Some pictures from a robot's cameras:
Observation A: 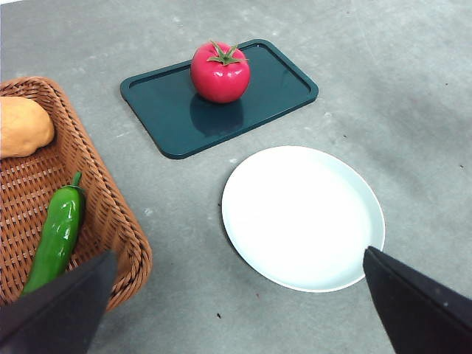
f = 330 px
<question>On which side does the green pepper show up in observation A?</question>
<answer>Left.</answer>
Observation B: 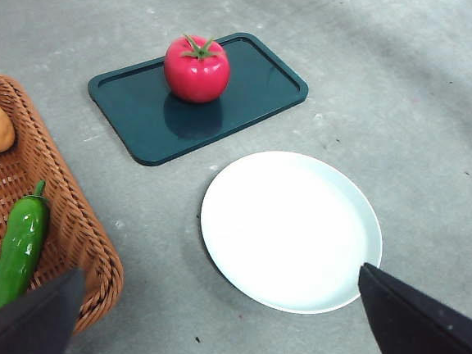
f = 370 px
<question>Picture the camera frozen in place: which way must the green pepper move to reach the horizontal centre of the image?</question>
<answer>Right.</answer>
